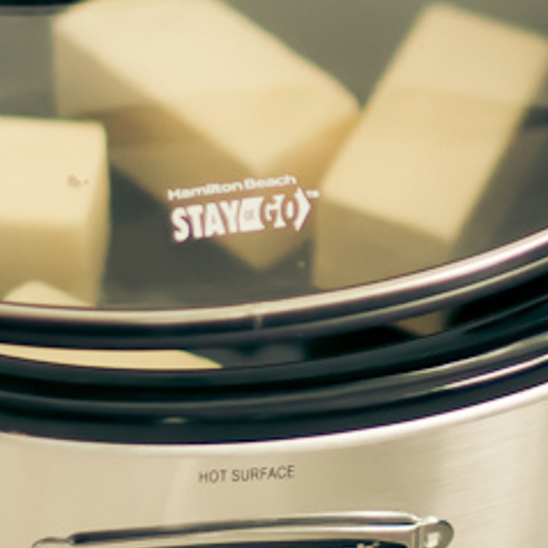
- Grasp planning: width of the butter block at <196, 95> (meters)?
= 0.059
